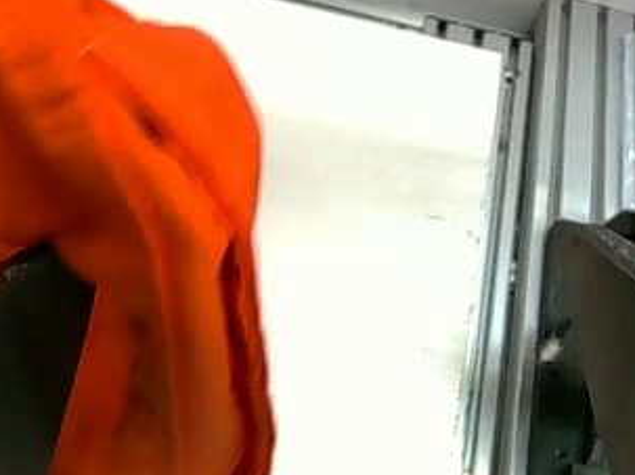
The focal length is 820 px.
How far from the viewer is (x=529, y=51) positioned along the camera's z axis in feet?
2.007

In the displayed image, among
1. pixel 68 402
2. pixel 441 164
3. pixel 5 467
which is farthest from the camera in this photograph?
pixel 441 164

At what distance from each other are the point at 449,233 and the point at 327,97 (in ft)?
0.418

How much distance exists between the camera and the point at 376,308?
49.1 centimetres

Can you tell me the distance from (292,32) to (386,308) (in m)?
0.219

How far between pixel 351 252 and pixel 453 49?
7.49 inches

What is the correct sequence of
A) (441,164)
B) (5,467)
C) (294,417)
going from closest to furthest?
1. (5,467)
2. (294,417)
3. (441,164)

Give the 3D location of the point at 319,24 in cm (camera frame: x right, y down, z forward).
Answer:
(0.1, -15.9, 58.4)

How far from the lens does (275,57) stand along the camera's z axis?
1.853 ft

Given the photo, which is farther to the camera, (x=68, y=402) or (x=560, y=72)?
(x=560, y=72)

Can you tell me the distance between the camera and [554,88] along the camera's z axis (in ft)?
1.893

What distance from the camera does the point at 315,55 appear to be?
0.570 meters

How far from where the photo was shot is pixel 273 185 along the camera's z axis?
1.701ft

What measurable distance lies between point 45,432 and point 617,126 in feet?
1.691

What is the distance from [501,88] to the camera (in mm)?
582

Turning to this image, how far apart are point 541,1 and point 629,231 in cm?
31.9

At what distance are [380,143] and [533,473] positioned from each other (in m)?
0.227

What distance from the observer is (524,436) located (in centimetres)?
46.3

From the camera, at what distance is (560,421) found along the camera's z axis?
0.462 meters

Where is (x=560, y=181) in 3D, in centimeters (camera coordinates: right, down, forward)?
(16.4, -4.0, 54.2)

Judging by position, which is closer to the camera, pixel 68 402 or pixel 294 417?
pixel 68 402

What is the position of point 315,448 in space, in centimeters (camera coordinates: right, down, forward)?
(-0.2, 11.2, 45.0)
